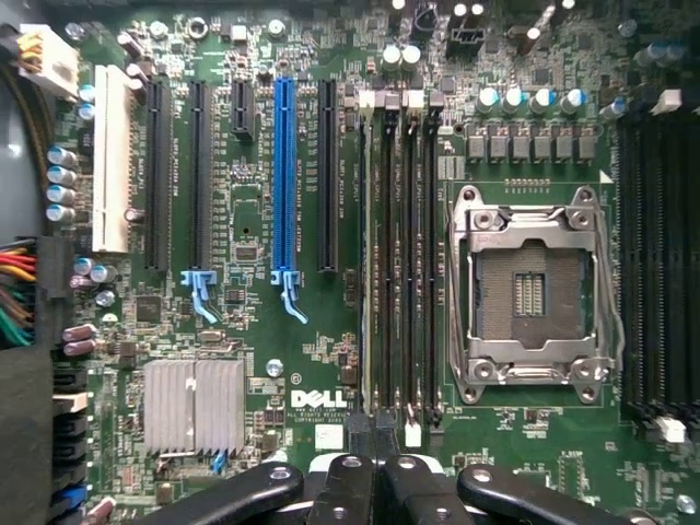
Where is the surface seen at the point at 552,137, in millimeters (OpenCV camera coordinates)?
(99, -63, 208)

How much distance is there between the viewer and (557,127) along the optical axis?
0.682 ft

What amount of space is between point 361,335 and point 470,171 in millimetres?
95

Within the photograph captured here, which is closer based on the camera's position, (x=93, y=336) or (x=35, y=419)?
(x=35, y=419)

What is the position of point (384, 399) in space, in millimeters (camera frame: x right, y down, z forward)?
(17, 62, 203)

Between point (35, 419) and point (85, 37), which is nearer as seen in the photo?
point (35, 419)

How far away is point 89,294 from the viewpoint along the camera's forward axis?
8.25 inches

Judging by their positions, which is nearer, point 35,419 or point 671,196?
point 35,419

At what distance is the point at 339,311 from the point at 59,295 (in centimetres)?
12.9

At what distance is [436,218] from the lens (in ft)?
0.679

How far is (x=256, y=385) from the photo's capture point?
0.207 meters

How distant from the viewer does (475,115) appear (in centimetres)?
21.0

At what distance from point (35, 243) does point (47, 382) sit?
6.1 centimetres

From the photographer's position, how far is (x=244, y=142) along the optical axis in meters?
0.211

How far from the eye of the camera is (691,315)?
0.668 feet

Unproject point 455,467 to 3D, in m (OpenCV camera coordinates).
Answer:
(0.051, 0.096, 0.205)

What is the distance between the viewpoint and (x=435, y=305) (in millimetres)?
205

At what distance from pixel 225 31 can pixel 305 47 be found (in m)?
0.041

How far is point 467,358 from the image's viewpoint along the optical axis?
203 mm

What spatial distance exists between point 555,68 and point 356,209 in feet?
0.394

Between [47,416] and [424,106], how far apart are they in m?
0.219
